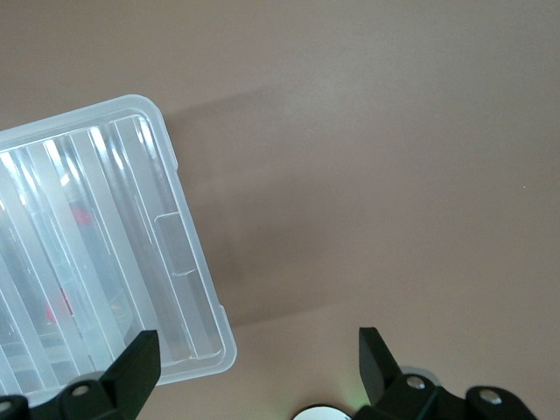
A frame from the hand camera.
Would you say the lid at [96, 253] is less than 18 centimetres from the gripper's fingertips?
Options: Yes | No
-> No
